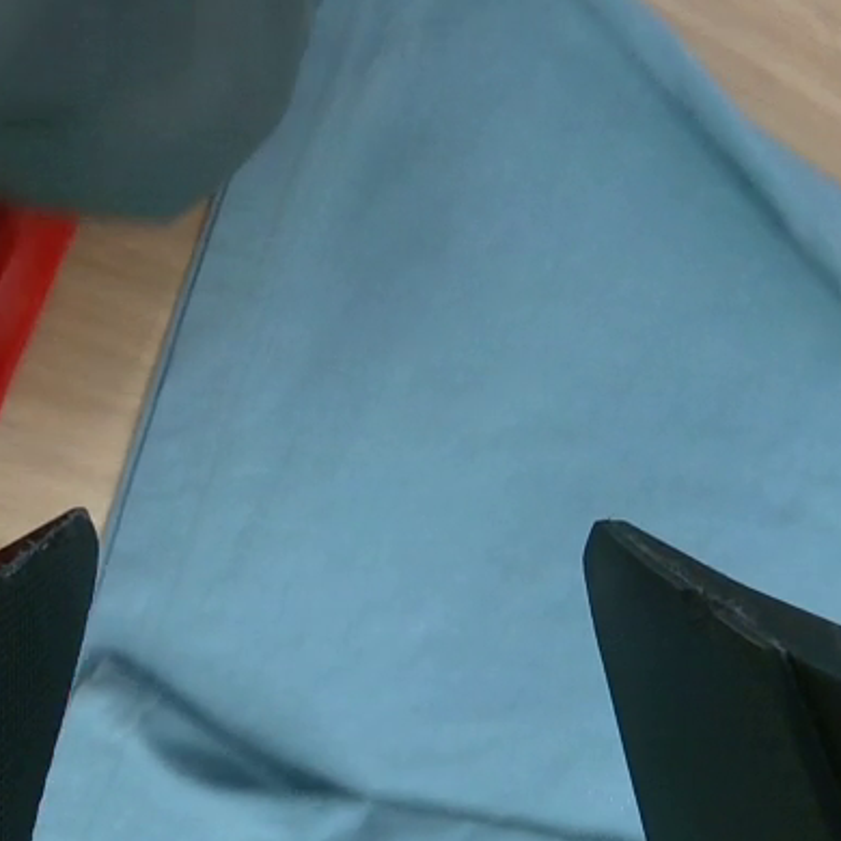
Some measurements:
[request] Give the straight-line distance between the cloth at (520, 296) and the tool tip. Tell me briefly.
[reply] The gap from the gripper tips to the cloth at (520, 296) is around 0.145 meters.
